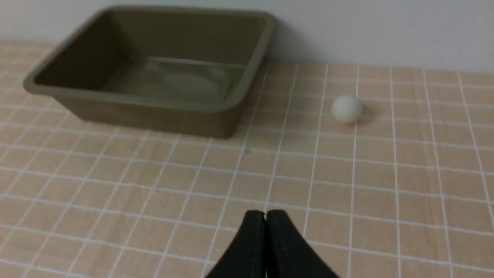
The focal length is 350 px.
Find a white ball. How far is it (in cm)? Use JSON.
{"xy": [347, 106], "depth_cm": 45.7}
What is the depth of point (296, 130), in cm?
48.3
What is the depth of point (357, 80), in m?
0.540
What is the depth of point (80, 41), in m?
0.537
